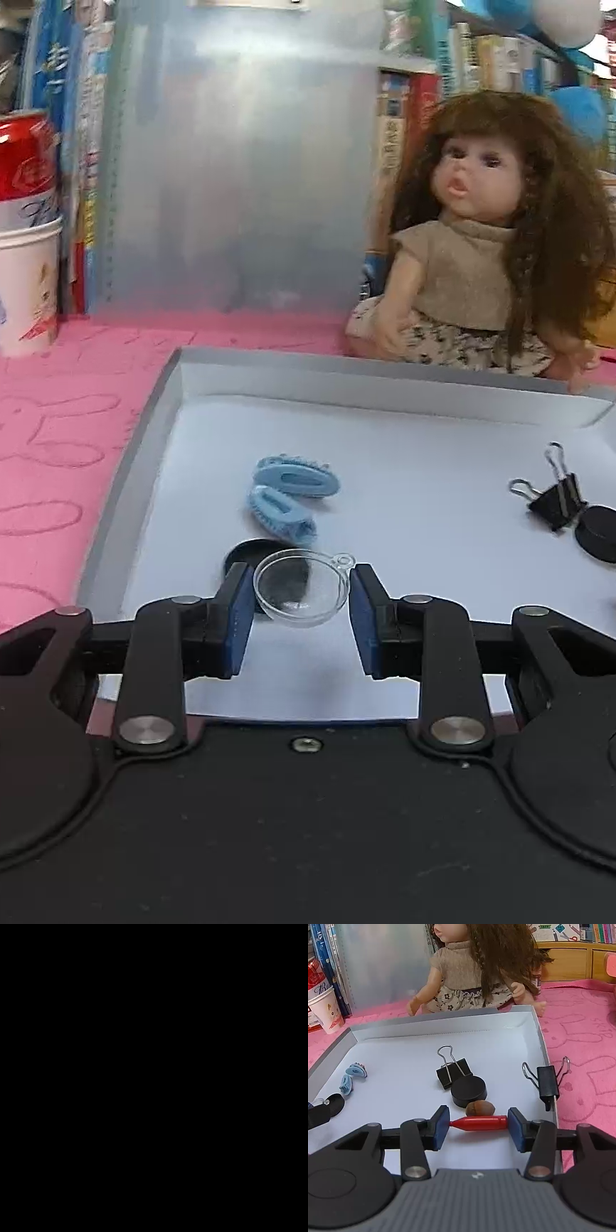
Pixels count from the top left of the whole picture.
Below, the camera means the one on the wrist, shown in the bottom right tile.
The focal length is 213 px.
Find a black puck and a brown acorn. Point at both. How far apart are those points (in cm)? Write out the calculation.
Black puck: pixel (469, 1090), depth ≈ 19.4 cm
Brown acorn: pixel (481, 1107), depth ≈ 17.1 cm
Difference across the image ≈ 1.5 cm
Depth difference = 19.4 - 17.1 = 2.3 cm
Straight-line distance = √(difference across the image² + depth difference²) = √(1.5² + 2.3²) = 2.7 cm
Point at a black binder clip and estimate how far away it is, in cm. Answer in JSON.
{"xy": [454, 1071], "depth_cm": 21.7}
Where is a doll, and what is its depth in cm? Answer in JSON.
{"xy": [475, 950], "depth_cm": 28.3}
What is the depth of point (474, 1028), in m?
0.289
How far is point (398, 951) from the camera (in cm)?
37.9
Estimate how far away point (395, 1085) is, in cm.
23.0
